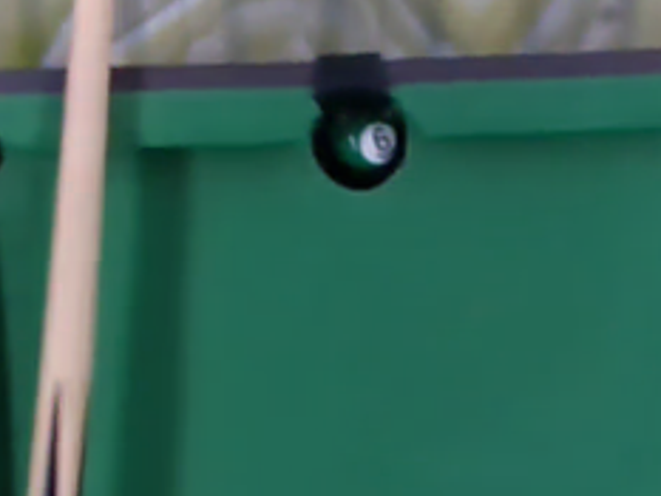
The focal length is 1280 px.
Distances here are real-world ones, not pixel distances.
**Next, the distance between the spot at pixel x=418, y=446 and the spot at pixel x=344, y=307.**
The estimated distance from the spot at pixel x=344, y=307 to the spot at pixel x=418, y=446 is 0.059 m.

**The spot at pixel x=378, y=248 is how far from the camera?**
The estimated depth of the spot at pixel x=378, y=248 from the camera is 0.475 m.

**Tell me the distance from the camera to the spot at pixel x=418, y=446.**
From the viewpoint of this photo, the spot at pixel x=418, y=446 is 0.476 m away.

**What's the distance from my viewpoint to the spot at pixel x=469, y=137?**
By my estimate, the spot at pixel x=469, y=137 is 0.471 m from the camera.

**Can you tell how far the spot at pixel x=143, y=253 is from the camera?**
The distance between the lens and the spot at pixel x=143, y=253 is 0.482 m.

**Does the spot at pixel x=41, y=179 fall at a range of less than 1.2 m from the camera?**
Yep.

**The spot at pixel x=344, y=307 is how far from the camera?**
The z-distance from the camera to the spot at pixel x=344, y=307 is 0.477 m.

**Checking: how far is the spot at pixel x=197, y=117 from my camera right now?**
Seen from the camera, the spot at pixel x=197, y=117 lies at a depth of 0.463 m.

